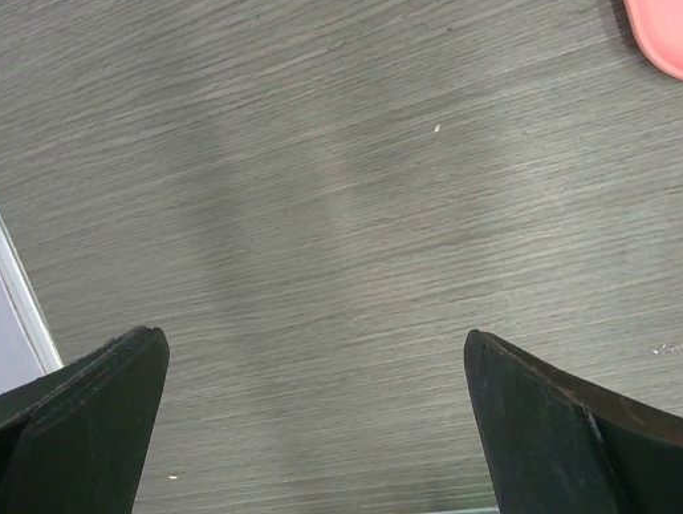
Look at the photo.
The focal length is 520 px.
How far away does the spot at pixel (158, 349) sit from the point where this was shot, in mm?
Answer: 139 millimeters
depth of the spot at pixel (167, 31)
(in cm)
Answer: 26.5 centimeters
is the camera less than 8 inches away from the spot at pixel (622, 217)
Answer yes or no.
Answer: No
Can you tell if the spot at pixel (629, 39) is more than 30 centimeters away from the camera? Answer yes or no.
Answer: No
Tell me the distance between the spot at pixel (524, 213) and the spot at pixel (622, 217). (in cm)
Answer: 4.4 centimeters
